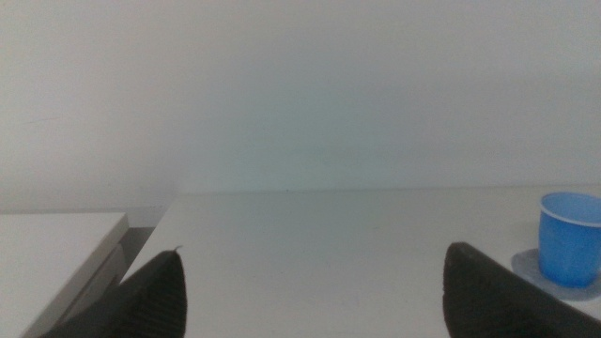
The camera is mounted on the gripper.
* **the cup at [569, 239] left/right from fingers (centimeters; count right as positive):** 24.2
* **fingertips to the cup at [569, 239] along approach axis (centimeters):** 23.5
